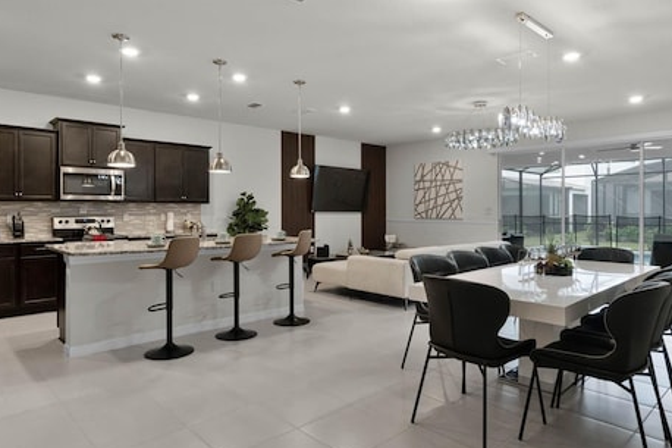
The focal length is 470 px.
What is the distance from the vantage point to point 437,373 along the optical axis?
3.76 meters

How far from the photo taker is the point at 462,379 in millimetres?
3395

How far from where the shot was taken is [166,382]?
3604 mm

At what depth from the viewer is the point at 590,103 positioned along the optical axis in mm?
6452

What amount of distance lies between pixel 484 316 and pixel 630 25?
9.50 feet

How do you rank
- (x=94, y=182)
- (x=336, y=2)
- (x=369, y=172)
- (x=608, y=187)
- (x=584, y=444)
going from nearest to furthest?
(x=584, y=444)
(x=336, y=2)
(x=94, y=182)
(x=608, y=187)
(x=369, y=172)

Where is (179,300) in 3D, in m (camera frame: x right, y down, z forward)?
(-1.61, 0.78, 4.89)

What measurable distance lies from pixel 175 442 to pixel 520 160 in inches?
311

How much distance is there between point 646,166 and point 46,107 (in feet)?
28.7

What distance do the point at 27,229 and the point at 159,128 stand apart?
2300mm

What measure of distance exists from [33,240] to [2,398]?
10.0 ft

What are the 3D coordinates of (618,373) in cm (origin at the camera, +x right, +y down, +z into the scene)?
(146, 77, 242)

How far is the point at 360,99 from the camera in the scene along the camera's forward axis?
6354mm

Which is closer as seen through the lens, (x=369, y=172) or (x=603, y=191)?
(x=603, y=191)

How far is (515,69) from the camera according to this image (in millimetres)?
4947

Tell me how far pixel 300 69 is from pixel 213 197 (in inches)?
139

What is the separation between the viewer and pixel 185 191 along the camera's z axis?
7.19m

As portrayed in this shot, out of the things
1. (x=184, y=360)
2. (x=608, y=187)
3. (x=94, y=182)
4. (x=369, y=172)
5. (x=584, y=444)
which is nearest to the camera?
(x=584, y=444)

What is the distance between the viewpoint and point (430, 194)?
1004cm

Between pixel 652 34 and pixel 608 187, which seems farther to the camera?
pixel 608 187

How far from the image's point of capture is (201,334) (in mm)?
4940

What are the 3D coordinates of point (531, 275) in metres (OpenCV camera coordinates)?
(1.55, 0.40, 3.68)

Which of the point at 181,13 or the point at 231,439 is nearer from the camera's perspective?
the point at 231,439
